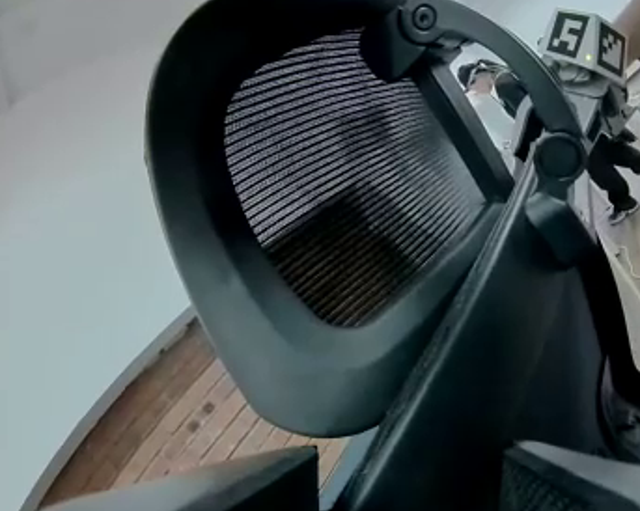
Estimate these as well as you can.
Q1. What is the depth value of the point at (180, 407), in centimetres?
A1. 80.7 cm

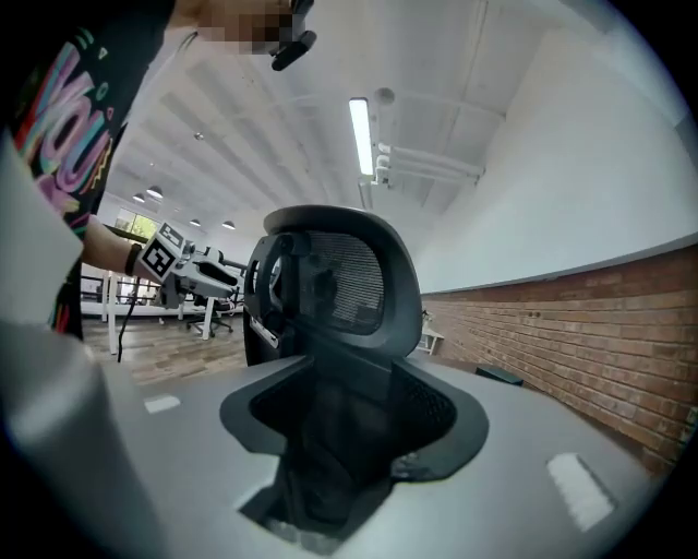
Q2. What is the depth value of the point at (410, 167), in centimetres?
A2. 178.2 cm

